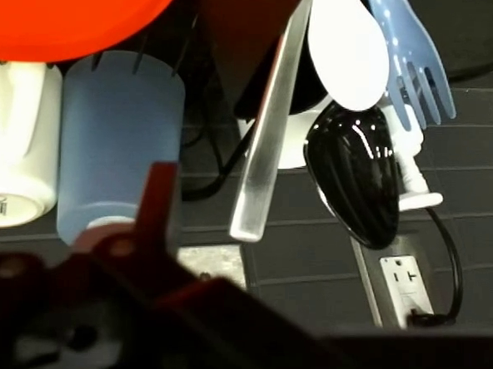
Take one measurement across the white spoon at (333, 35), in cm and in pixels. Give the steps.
Physical span ~ 3.1 cm
Opposite edges: (308, 47), (373, 17)
Apparent span = sqrt((373 - 308)**2 + (47 - 17)**2) = 72 px
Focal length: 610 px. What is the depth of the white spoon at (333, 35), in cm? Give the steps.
Depth = focal length * physical span / apparent span = 610 * 3.1 / 72 = 26.3 cm
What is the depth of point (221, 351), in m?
0.08
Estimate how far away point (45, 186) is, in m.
0.37
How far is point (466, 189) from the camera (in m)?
0.57
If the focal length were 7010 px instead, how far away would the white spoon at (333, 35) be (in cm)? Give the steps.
Depth = focal length * physical span / apparent span = 7010 * 3.1 / 72 = 301.8 cm
